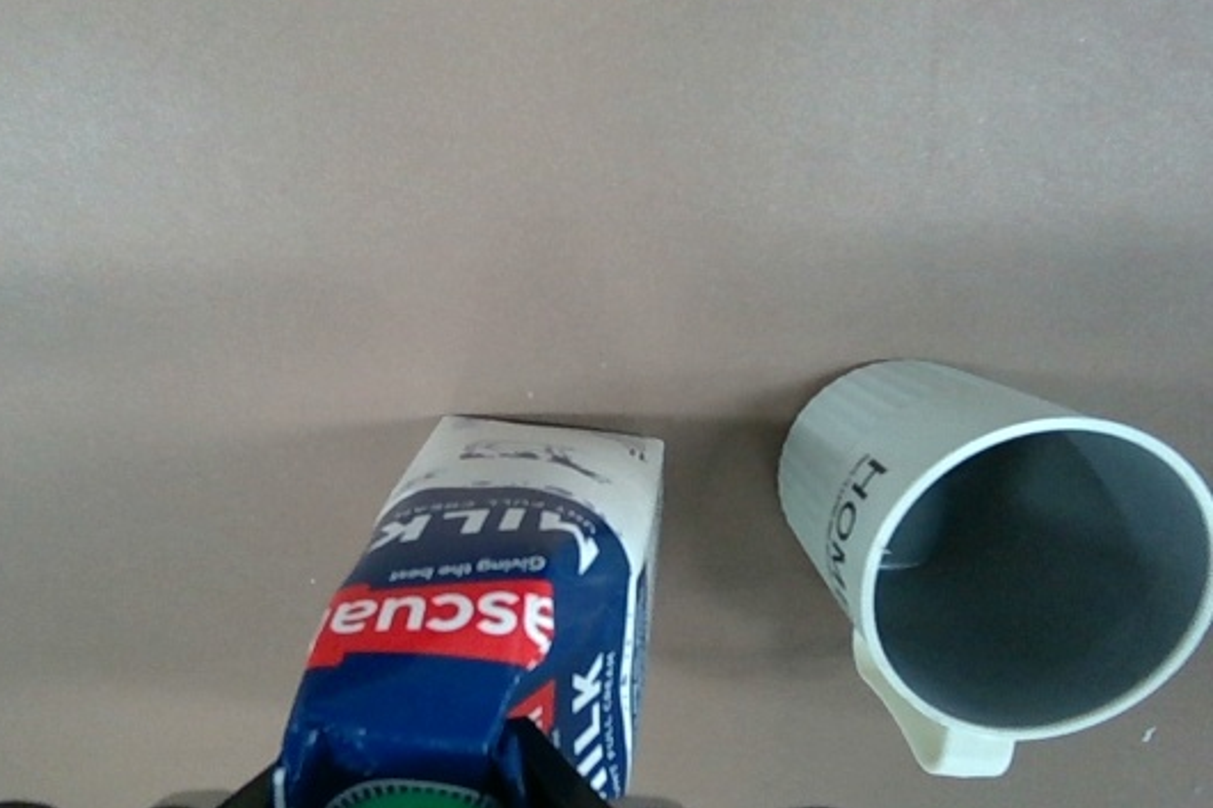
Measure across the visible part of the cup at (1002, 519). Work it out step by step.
Actual size ≈ 11.0 cm
Endpoints: (922, 361), (1105, 720)
Apparent size = √((1105 − 922)² + (720 − 361)²) = 403 px
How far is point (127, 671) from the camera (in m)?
0.341
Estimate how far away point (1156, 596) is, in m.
0.219
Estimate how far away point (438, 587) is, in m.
0.157
